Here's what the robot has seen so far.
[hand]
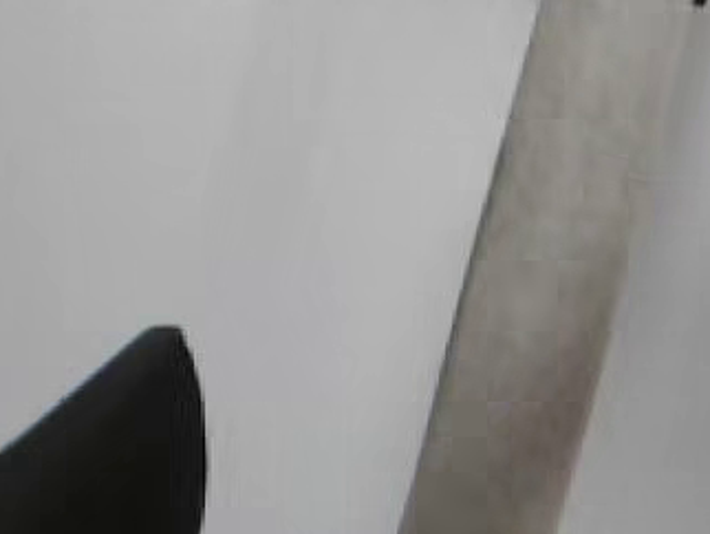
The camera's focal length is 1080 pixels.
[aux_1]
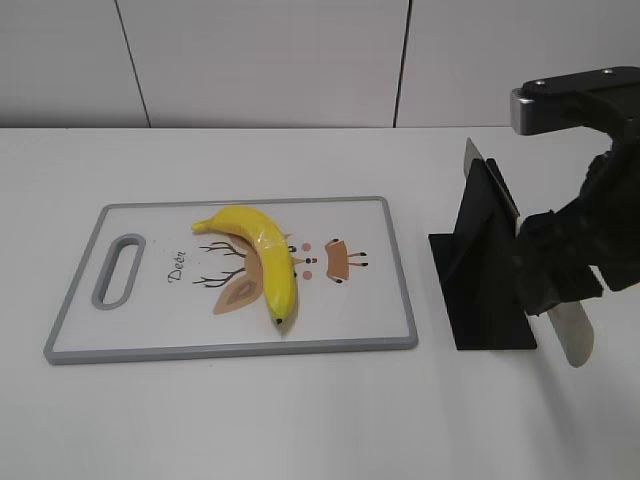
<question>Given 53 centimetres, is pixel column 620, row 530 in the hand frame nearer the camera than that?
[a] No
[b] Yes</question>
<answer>[b] Yes</answer>
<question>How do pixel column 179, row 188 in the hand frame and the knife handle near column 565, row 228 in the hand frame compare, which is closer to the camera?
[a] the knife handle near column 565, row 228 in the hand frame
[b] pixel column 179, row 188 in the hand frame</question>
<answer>[a] the knife handle near column 565, row 228 in the hand frame</answer>
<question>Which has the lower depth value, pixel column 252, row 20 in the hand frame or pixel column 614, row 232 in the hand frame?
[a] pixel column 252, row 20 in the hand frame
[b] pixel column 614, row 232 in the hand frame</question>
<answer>[b] pixel column 614, row 232 in the hand frame</answer>
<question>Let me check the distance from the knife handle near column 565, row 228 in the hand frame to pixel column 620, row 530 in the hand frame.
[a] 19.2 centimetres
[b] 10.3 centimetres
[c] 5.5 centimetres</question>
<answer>[a] 19.2 centimetres</answer>
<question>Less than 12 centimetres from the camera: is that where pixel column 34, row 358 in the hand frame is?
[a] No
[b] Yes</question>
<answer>[a] No</answer>
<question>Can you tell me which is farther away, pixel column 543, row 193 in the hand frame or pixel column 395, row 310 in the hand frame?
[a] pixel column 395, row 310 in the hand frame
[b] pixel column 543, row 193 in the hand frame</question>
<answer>[a] pixel column 395, row 310 in the hand frame</answer>
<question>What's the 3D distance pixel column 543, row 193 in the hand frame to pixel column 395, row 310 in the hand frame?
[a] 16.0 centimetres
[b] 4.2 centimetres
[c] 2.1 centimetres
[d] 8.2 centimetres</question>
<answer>[a] 16.0 centimetres</answer>
